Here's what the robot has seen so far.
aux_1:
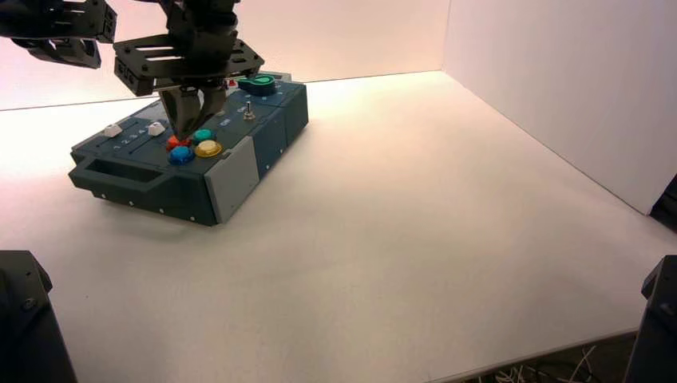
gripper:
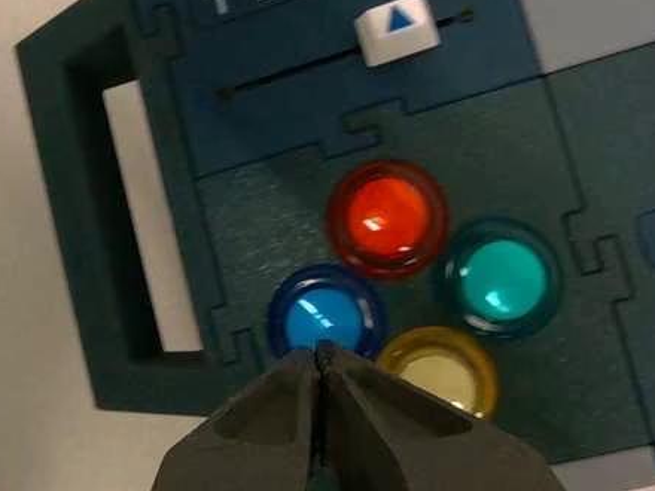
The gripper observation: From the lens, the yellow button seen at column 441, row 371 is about 16.2 centimeters away.
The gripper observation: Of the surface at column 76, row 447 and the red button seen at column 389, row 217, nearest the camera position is the red button seen at column 389, row 217.
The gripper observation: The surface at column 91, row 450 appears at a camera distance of 26.6 centimeters.
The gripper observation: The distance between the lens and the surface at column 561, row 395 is 16.7 centimeters.
